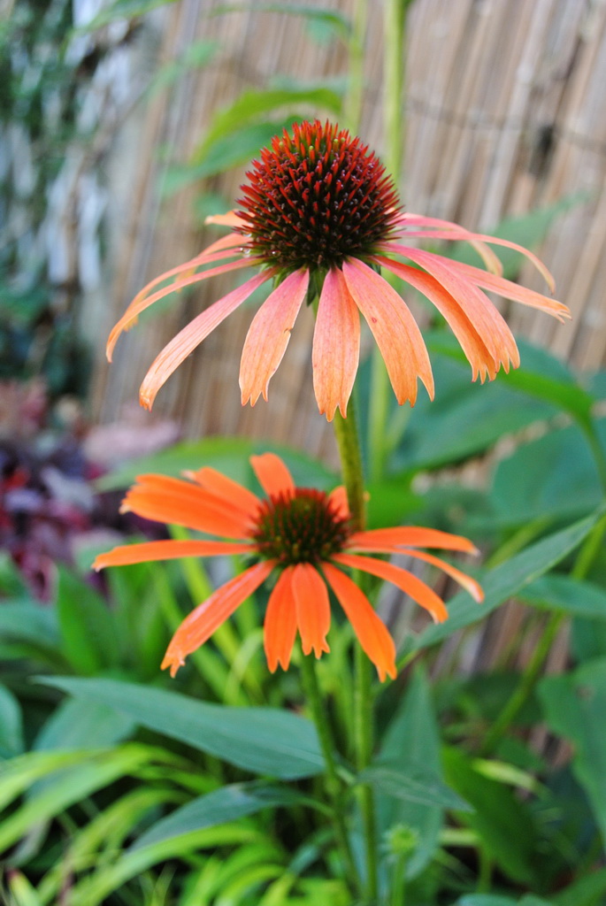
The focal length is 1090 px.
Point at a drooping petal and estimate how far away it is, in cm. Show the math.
Pixel: (166, 552)
Opposite edges: (96, 557), (250, 544)
Span in the image = √((250 − 96)² + (557 − 544)²) = 155 px
Physical span ≈ 3.3 cm
Depth = focal length × physical span / span in the image = 1090 × 3.3 / 155 = 23.2 cm
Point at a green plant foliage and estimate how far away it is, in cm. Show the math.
Pixel: (213, 726)
Opposite edges: (44, 680), (322, 762)
Span in the image = √((322 − 44)² + (762 − 680)²) = 290 px
Physical span ≈ 7.2 cm
Depth = focal length × physical span / span in the image = 1090 × 7.2 / 290 = 27.1 cm
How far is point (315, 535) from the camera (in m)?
0.249
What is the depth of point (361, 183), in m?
0.236
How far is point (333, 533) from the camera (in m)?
0.252
